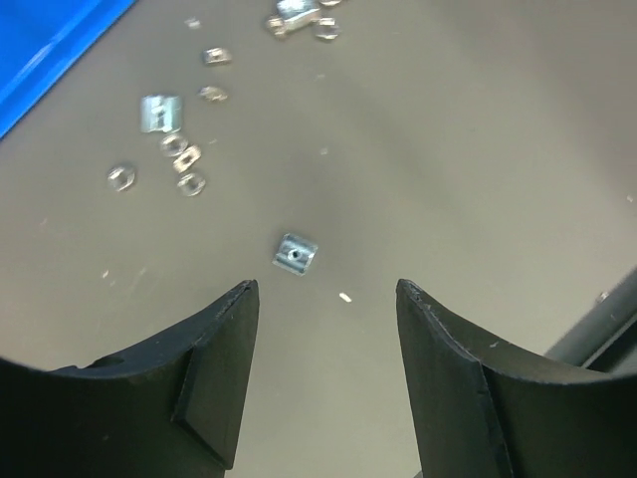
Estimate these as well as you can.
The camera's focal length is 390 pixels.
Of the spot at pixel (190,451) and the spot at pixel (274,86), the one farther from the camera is the spot at pixel (274,86).
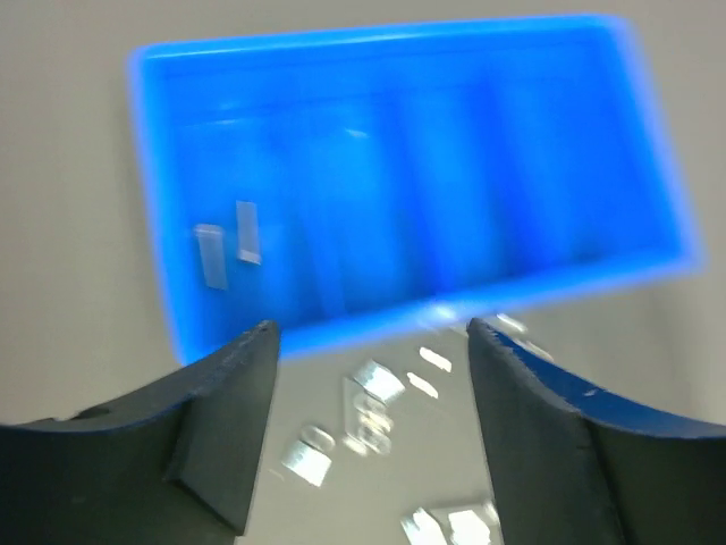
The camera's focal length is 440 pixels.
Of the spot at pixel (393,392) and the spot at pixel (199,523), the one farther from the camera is the spot at pixel (393,392).
